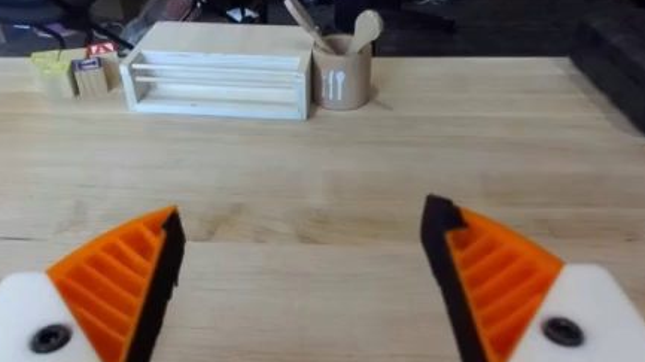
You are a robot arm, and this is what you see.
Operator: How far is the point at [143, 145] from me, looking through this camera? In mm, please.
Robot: 515 mm
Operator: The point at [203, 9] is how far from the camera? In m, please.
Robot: 2.783 m
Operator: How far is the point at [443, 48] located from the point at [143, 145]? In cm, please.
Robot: 236.1 cm
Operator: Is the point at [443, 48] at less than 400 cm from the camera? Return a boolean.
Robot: True
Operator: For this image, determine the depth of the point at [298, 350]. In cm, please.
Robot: 34.1 cm
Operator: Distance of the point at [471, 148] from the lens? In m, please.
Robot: 0.516 m
